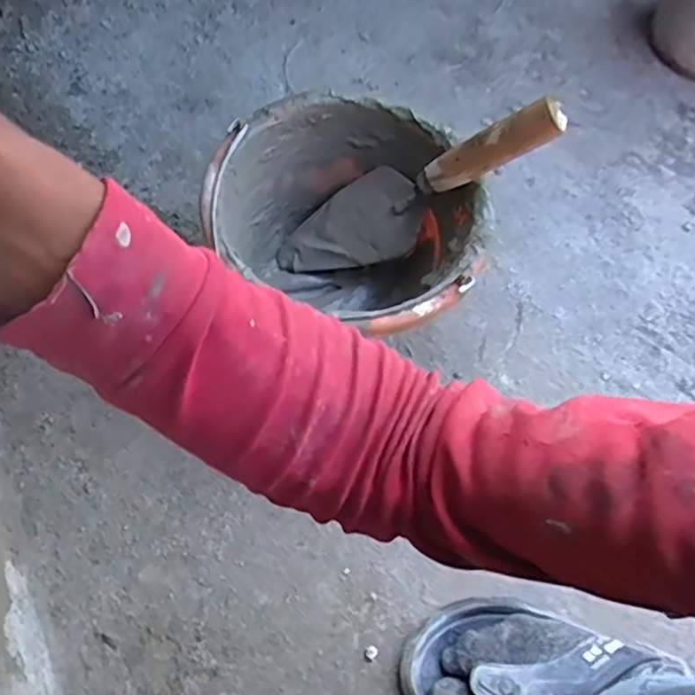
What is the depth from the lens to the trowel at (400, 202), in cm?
63.0
